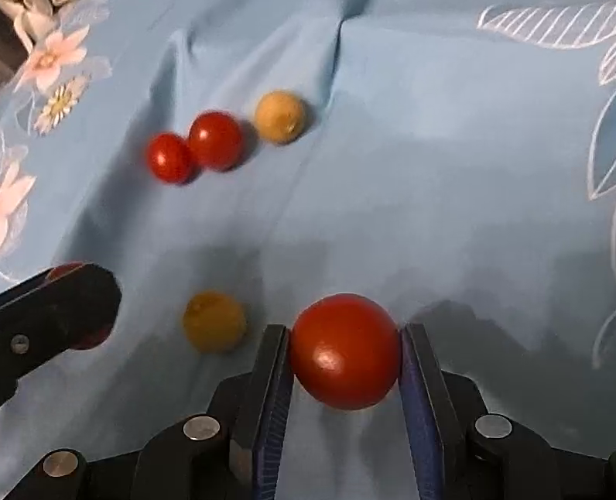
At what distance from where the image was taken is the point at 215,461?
0.08 m

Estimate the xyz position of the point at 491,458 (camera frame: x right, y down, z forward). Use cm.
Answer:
(3.0, 3.6, 7.1)

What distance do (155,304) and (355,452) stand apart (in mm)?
118

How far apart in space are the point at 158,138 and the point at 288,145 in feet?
0.24

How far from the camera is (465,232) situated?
185 millimetres

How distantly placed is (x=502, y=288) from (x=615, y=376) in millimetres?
56

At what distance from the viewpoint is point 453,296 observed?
0.568ft

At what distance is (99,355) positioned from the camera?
0.21 metres

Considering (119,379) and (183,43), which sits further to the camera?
(183,43)

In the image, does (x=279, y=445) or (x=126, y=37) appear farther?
(x=126, y=37)

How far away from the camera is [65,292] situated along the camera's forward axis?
119 millimetres

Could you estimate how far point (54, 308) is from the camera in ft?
0.37

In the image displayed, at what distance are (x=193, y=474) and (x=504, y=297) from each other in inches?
5.18

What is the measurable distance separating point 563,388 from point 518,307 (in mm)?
35

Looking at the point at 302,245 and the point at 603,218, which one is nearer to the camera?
the point at 603,218

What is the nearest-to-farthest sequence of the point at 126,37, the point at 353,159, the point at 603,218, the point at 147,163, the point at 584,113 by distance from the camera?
the point at 603,218
the point at 584,113
the point at 353,159
the point at 147,163
the point at 126,37

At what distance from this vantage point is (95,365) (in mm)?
210

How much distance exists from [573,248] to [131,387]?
0.19 m

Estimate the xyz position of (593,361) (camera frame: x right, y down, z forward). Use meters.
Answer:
(0.094, 0.039, 0.137)

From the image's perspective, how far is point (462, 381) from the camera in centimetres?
9.4

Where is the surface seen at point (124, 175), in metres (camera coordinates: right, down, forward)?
(-0.102, -0.040, 0.247)

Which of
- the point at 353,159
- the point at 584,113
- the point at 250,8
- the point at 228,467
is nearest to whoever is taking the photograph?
the point at 228,467

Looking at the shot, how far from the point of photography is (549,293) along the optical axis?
0.519 ft
